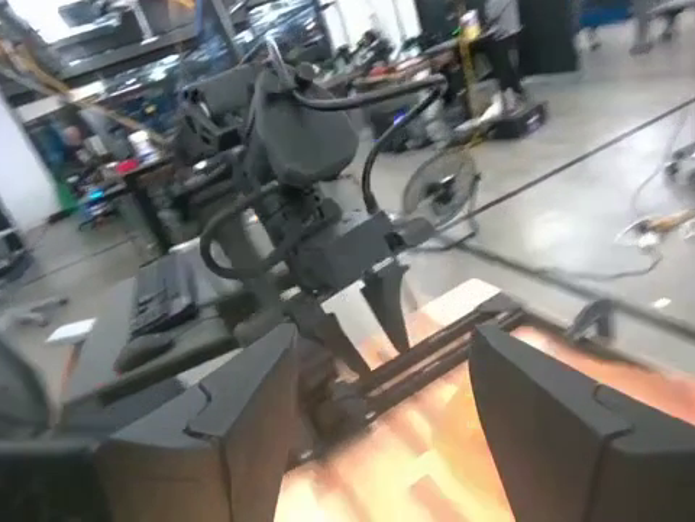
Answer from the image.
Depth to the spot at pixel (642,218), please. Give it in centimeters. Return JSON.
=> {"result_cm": 266}
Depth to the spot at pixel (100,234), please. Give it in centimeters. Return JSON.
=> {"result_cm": 527}
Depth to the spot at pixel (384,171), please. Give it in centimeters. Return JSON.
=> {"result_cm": 502}
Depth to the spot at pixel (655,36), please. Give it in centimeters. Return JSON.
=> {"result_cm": 561}
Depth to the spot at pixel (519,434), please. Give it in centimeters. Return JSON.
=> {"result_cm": 8}
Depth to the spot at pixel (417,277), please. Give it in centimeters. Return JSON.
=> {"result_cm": 289}
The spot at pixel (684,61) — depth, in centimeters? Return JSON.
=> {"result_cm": 513}
